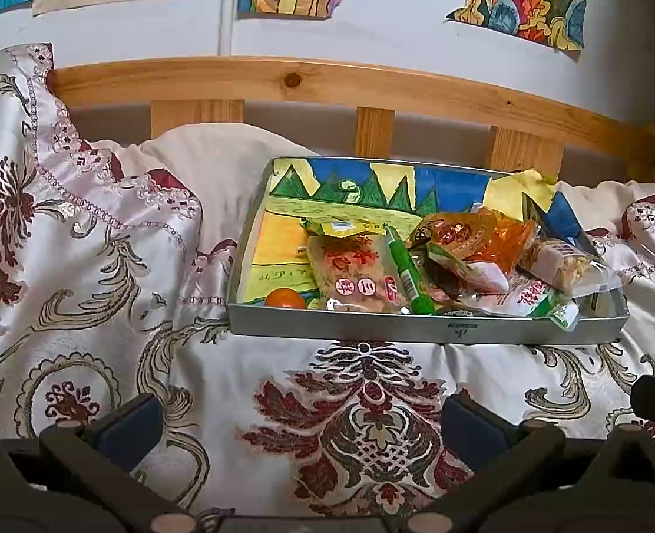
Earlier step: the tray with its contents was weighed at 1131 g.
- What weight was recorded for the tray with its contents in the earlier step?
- The recorded weight was 1131 g.
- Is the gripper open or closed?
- The gripper is open, with its fingers spread wide apart.
- How far away from the viewer does the orange-red packet at column 482, row 236 sit? Tell me briefly.
- About 374 mm from the camera.
- Which is nearer to us in this shot, the green stick pack at column 408, row 266 or the wooden headboard rail at column 300, row 81? Tell me briefly.
- Going with the green stick pack.
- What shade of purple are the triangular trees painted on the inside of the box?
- The painted trees are green, not purple.
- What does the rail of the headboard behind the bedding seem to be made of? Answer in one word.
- Wood
